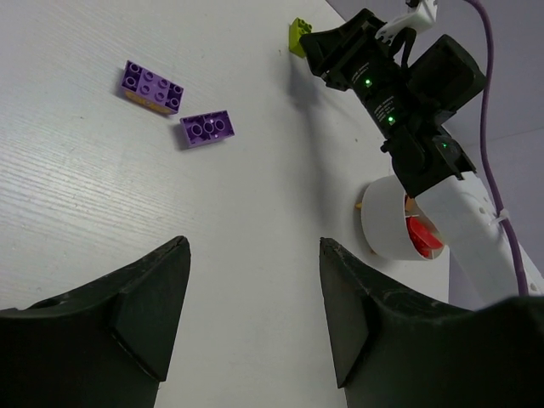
Would moving the yellow-green lego @ x=299, y=27 a bit to the left, as the camera sees it, bring it sideways closer to the purple lego @ x=144, y=87? Answer: yes
Gust hitting the purple lego @ x=144, y=87 on its centre-facing side: would it move left or right in the photo? Answer: left
